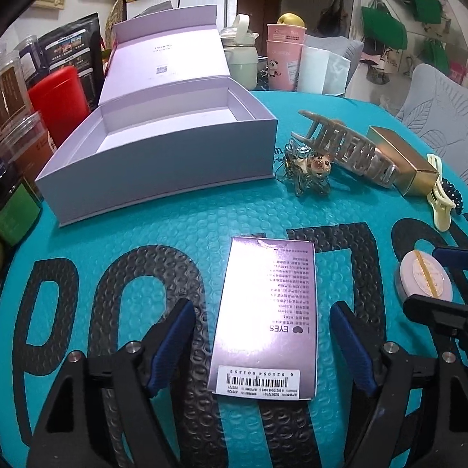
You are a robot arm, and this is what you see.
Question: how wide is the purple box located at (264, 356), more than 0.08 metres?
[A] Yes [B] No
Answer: B

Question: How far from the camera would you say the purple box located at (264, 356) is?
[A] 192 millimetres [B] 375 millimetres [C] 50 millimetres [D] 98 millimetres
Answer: D

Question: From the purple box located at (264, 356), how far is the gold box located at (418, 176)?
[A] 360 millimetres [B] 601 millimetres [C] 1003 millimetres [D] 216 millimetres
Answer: D

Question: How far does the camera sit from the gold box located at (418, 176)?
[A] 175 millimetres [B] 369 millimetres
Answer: A

